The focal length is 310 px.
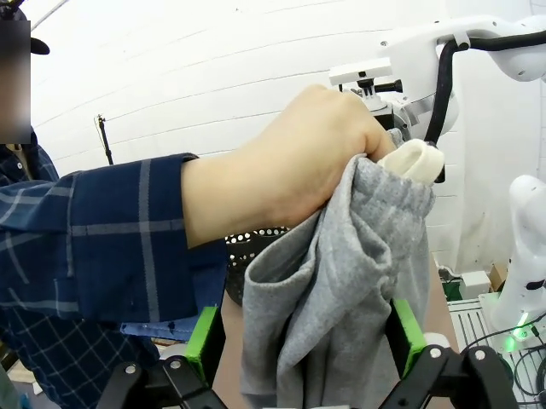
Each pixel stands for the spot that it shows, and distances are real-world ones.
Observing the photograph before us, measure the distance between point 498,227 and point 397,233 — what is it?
75.54 inches

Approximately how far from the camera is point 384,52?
1.311 feet

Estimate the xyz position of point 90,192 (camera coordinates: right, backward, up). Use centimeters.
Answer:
(-10.8, -16.3, 0.9)

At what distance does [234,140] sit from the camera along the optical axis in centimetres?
179.9

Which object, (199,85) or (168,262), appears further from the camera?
(199,85)

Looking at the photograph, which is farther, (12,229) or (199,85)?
(199,85)

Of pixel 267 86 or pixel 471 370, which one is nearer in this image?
pixel 471 370

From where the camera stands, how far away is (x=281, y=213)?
0.169m

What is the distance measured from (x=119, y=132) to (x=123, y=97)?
0.257m

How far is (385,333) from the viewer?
122 millimetres

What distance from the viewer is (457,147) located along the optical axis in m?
1.442

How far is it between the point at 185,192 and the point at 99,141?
2.300 metres

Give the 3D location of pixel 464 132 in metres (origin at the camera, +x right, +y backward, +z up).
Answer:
(1.038, -1.396, 0.403)

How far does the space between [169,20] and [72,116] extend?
111.2cm

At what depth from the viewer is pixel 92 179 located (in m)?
0.165

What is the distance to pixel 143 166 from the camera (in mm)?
170

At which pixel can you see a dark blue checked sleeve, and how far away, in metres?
(103, 239), 0.165 metres

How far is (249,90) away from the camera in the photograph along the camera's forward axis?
5.494 ft
